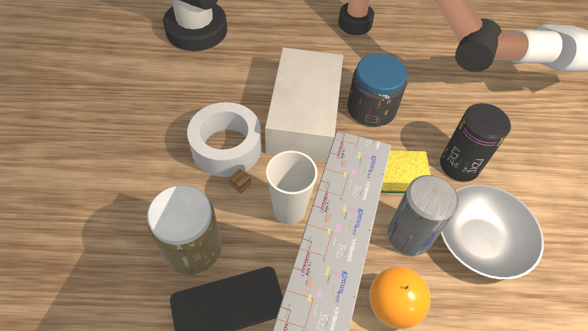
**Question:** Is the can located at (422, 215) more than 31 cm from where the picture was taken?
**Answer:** yes

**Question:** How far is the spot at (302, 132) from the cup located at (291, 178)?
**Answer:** 7.6 cm

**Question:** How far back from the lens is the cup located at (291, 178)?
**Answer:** 65.6 cm

